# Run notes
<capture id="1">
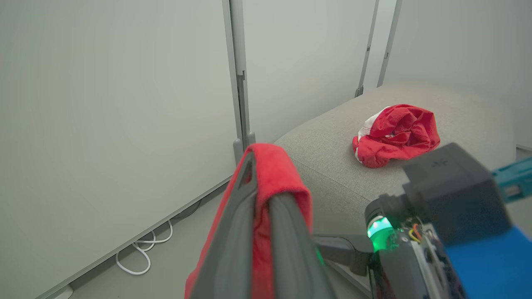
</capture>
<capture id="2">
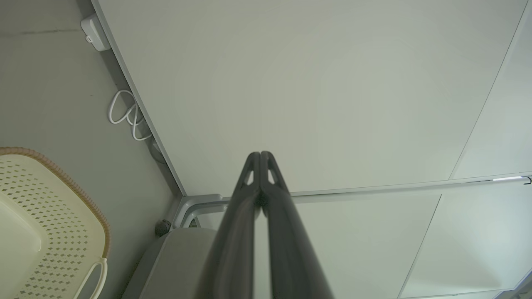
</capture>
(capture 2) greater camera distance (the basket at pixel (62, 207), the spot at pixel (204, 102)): the spot at pixel (204, 102)
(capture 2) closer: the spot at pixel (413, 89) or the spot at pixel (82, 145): the spot at pixel (82, 145)
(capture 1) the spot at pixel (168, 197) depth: 68.6 centimetres
